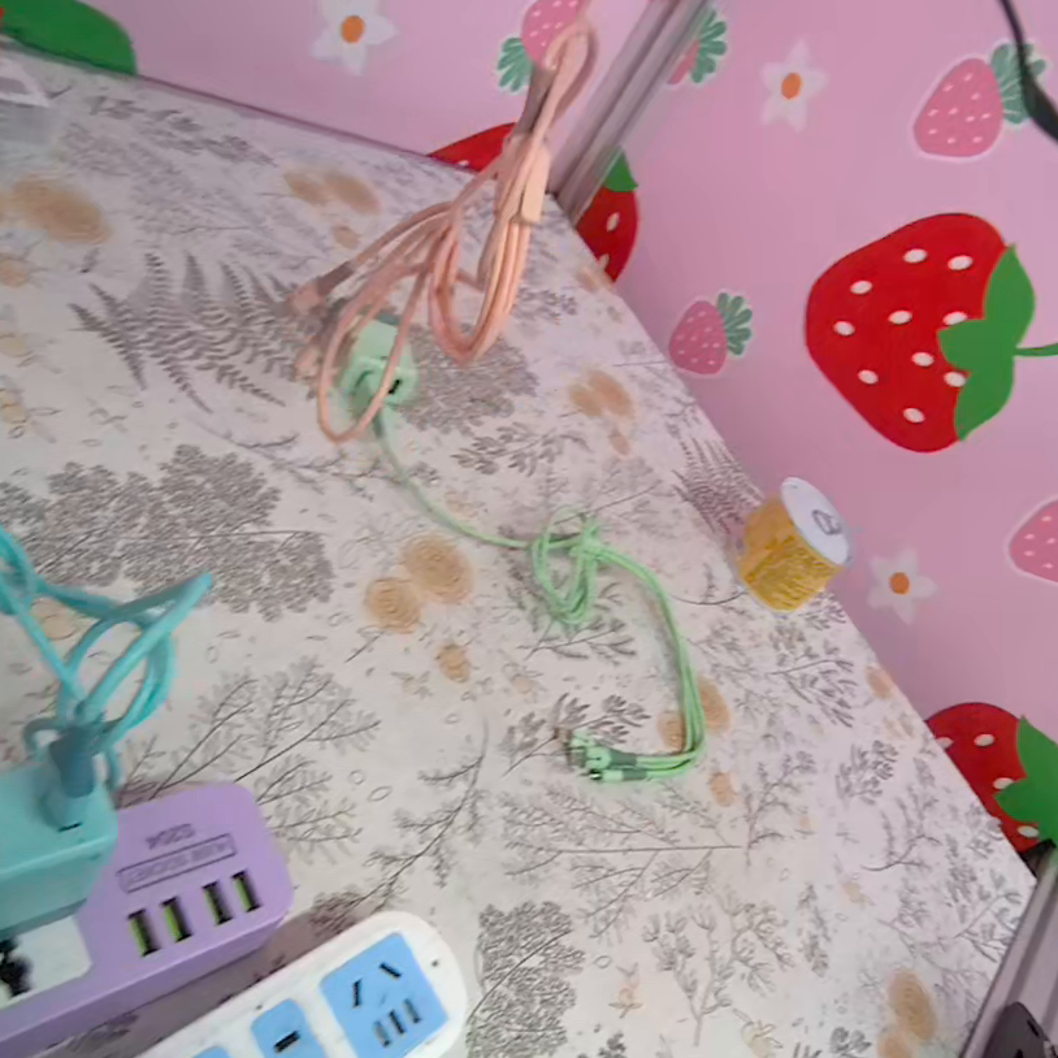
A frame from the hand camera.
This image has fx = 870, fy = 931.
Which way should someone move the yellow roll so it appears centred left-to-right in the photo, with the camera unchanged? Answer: Left
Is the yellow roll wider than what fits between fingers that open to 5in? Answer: No
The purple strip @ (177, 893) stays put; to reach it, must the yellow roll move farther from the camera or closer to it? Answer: Closer
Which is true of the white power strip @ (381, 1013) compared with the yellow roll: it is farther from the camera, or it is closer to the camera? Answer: Closer
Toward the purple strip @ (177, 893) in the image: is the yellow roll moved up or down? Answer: Down
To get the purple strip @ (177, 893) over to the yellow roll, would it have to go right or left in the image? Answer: Right
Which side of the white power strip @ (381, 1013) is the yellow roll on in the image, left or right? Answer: Right
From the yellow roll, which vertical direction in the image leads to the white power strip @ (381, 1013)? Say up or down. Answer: Down
